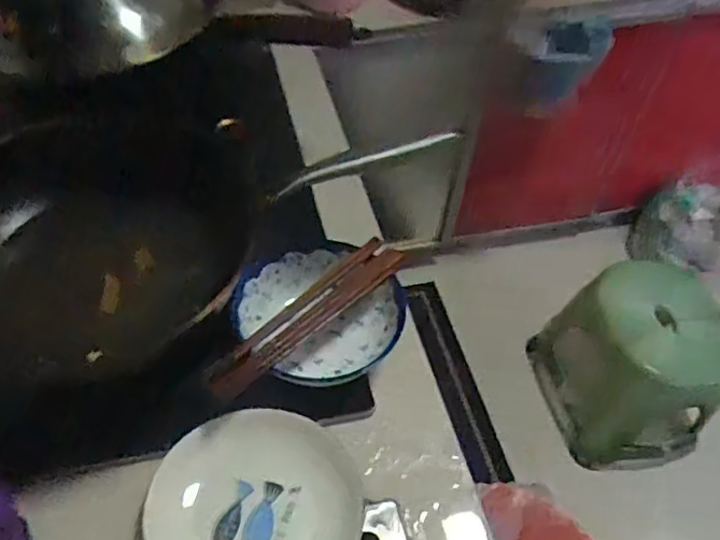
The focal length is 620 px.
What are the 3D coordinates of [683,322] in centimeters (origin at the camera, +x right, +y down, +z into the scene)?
(64.2, 10.6, 126.7)

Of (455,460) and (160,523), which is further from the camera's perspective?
(455,460)

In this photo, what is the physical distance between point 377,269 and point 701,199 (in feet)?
4.628

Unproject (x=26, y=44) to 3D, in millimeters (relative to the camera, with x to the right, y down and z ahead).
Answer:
(-400, -270, 732)

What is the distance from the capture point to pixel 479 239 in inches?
67.39

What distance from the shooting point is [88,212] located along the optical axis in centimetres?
87.7

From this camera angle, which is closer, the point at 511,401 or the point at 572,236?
the point at 511,401

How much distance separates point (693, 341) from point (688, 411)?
15.0cm

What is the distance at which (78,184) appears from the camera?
2.781ft

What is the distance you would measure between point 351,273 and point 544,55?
2.860 ft

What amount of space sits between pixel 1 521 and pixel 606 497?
158.2 centimetres

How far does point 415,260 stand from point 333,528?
122.7cm

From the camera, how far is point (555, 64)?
1.331 metres

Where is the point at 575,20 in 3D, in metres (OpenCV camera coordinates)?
(0.426, -0.494, 1.293)

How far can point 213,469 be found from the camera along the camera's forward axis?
54.9cm

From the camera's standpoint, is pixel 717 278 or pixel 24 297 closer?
pixel 24 297

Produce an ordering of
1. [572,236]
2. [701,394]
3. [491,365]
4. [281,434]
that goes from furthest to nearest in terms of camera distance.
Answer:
[572,236] > [491,365] > [701,394] > [281,434]

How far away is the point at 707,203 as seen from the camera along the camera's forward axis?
5.621 feet

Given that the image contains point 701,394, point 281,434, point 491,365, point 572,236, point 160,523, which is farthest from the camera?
point 572,236

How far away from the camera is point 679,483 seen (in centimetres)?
165.2

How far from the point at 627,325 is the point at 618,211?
587mm

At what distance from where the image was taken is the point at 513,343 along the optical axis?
5.129ft

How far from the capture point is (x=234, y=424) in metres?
0.567
